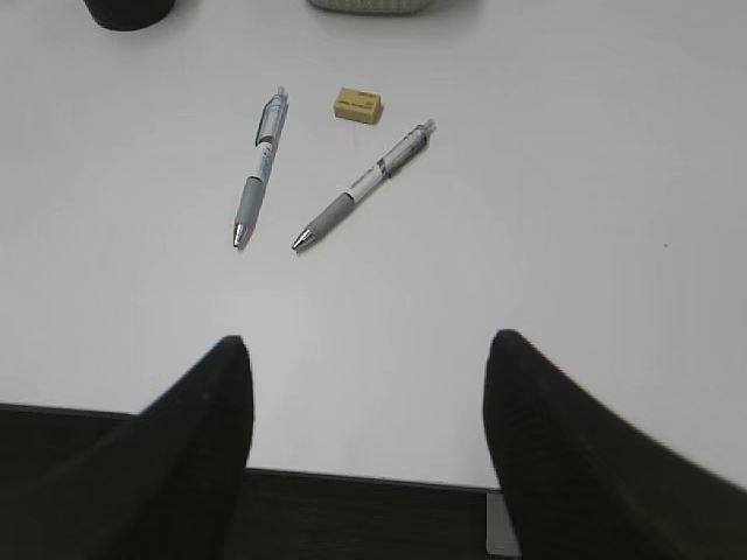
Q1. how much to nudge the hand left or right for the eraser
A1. 0.5cm to the left

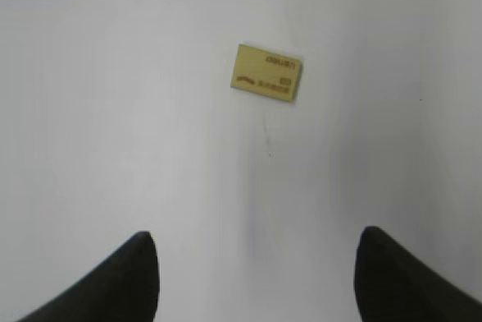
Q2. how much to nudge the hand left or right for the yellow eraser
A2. 0.4cm to the right

